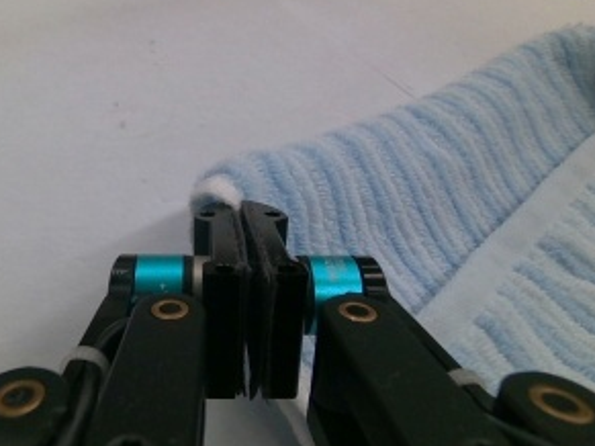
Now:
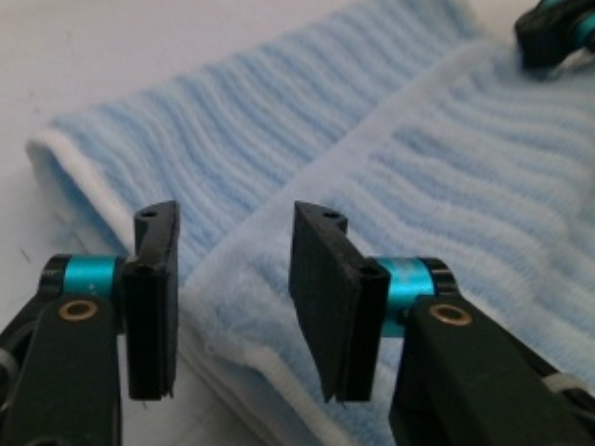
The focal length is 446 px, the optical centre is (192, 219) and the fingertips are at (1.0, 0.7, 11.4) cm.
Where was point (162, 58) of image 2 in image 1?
[246, 79]
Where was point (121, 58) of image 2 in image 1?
[205, 75]
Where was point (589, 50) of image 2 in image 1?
out of view
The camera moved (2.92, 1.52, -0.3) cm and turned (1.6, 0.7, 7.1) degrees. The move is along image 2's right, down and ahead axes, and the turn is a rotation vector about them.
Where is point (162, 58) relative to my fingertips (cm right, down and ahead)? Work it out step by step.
In image 1: (246, 79)
Lens distortion: small
Corrected for the turn = (246, 79) rotated by (-1.6, -0.7, -7.1) degrees = (223, 88)
Parallax in x = 223 − 162 = 61 px
Pixels from centre = 223 − 192 = 31 px
Depth = (focal length × move right − pixels from centre × move ahead) / parallax = (446 × 2.92 − 31 × (-0.3)) / 61 = (1302.32 − (-9.3)) / 61 = 1311.62 / 61 = 21.5 cm
Right of the camera = (x − centre x) × depth / focal length = (162 − 192) × 21.5 / 446 = -1.4 cm
Down from the camera = (y − centre y) × depth / focal length = (58 − 219) × 21.5 / 446 = -7.8 cm
From the fingertips = (right, down, depth) − fingertips = (-1.4, -7.8, 21.5) − (1.0, 0.7, 11.4) = (-2.4, -8.5, 10.1) cm
Between the fingers? no
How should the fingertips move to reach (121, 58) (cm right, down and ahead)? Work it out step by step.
In image 1: (205, 75)
Lens distortion: small
Corrected for the turn = (205, 75) rotated by (-1.6, -0.7, -7.1) degrees = (182, 88)
Parallax in x = 182 − 121 = 61 px
Pixels from centre = 182 − 192 = -10 px
Depth = (focal length × move right − pixels from centre × move ahead) / parallax = (446 × 2.92 − (-10) × (-0.3)) / 61 = (1302.32 − 3) / 61 = 1299.32 / 61 = 21.3 cm
Right of the camera = (x − centre x) × depth / focal length = (121 − 192) × 21.3 / 446 = -3.4 cm
Down from the camera = (y − centre y) × depth / focal length = (58 − 219) × 21.3 / 446 = -7.7 cm
From the fingertips = (right, down, depth) − fingertips = (-3.4, -7.7, 21.3) − (1.0, 0.7, 11.4) = (-4.4, -8.4, 9.9) cm
Between the fingers? no
